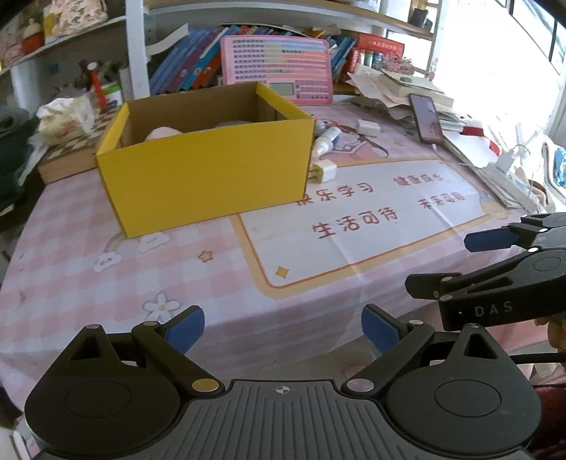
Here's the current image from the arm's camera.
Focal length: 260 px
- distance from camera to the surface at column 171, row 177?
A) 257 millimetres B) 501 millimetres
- A
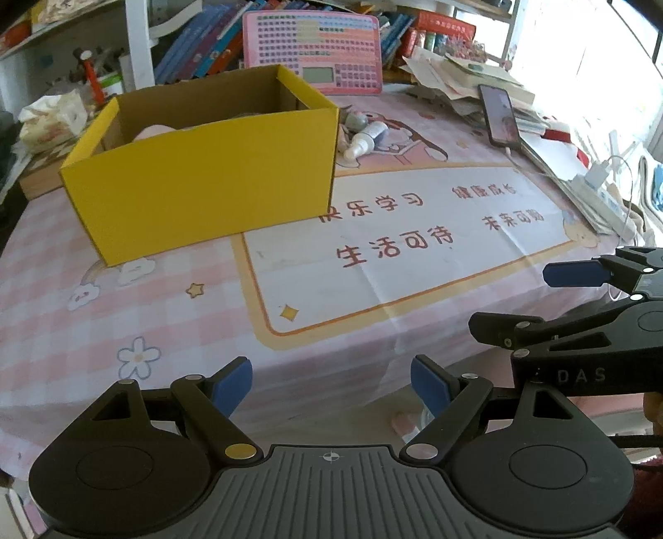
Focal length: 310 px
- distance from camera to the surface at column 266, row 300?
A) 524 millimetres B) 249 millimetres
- B
